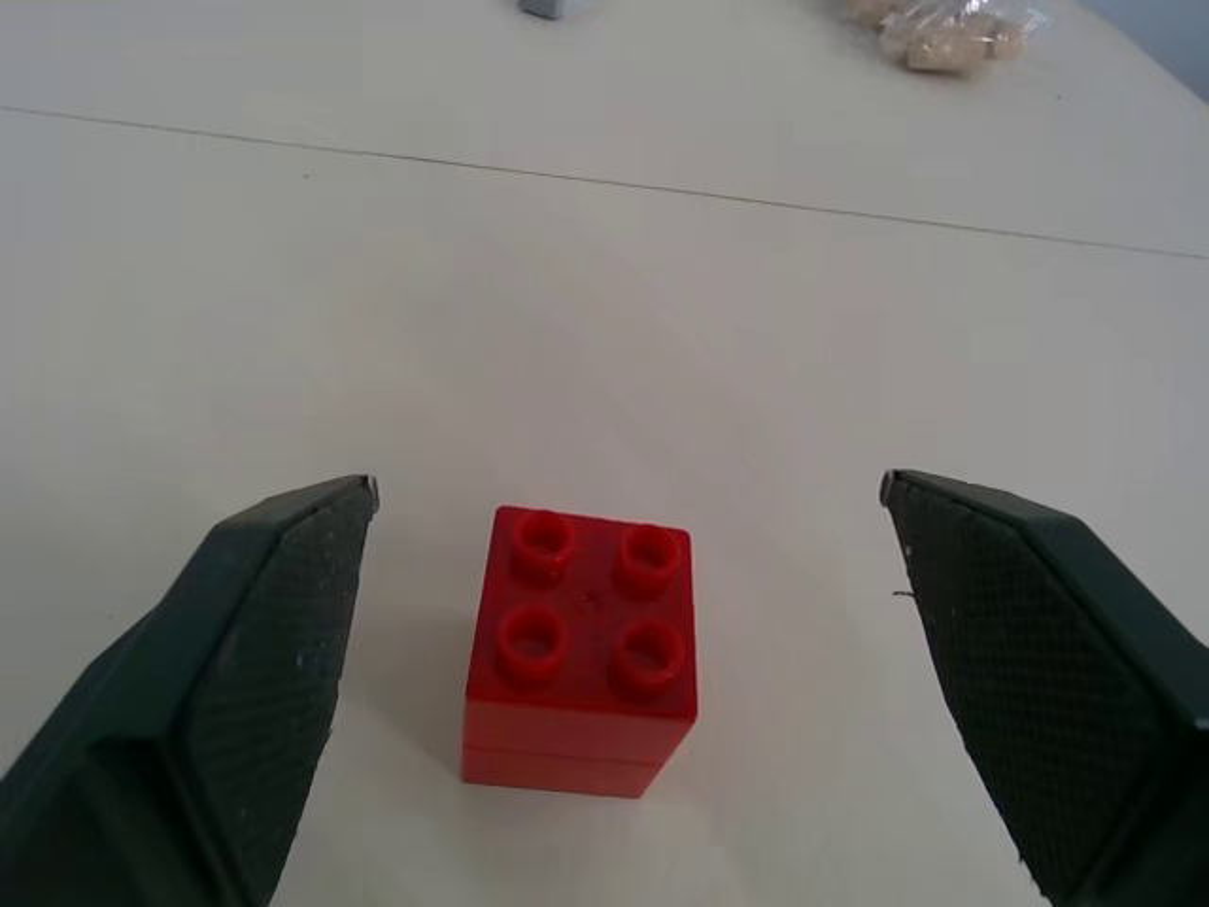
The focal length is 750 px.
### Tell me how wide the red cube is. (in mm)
32

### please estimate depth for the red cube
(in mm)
109

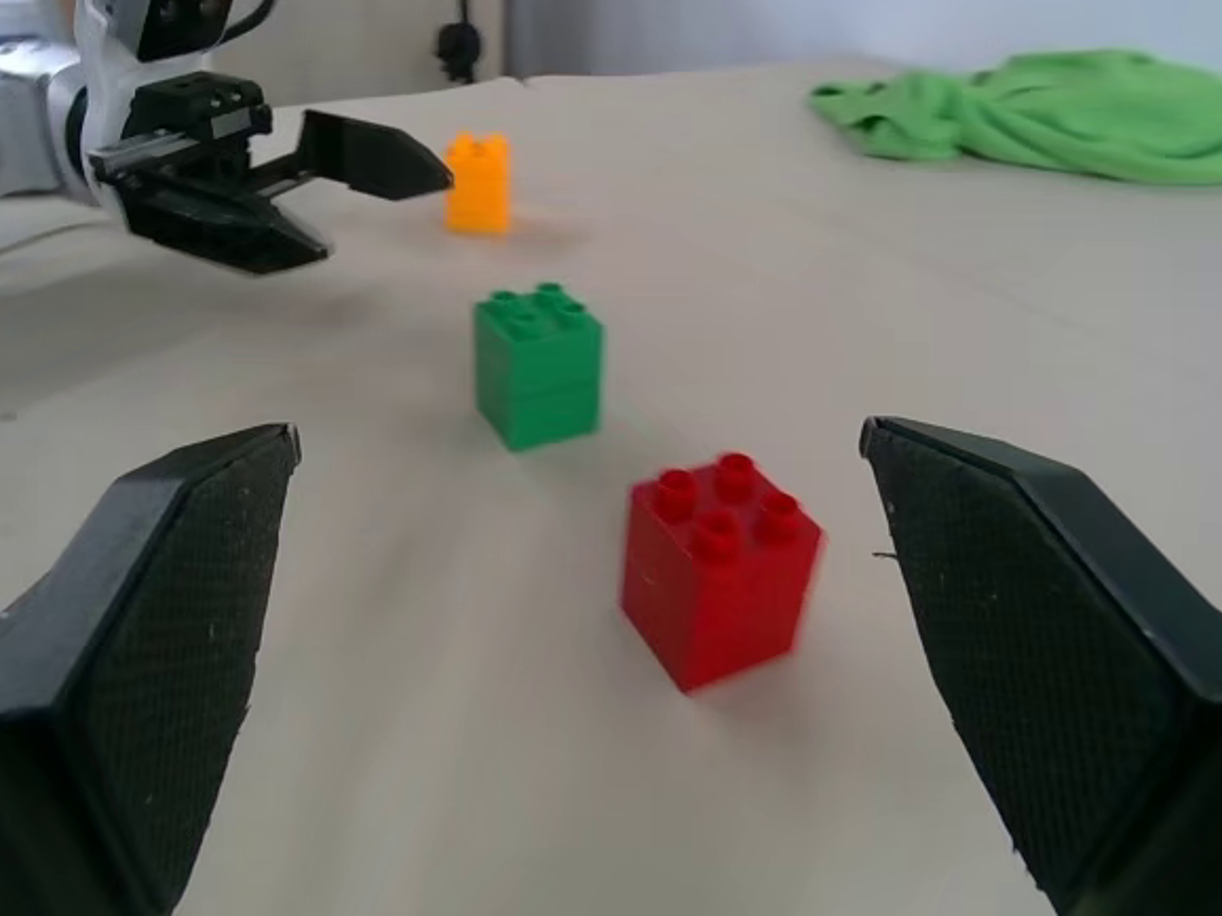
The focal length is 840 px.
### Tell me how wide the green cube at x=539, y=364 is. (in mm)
42

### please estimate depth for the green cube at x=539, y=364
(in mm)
258

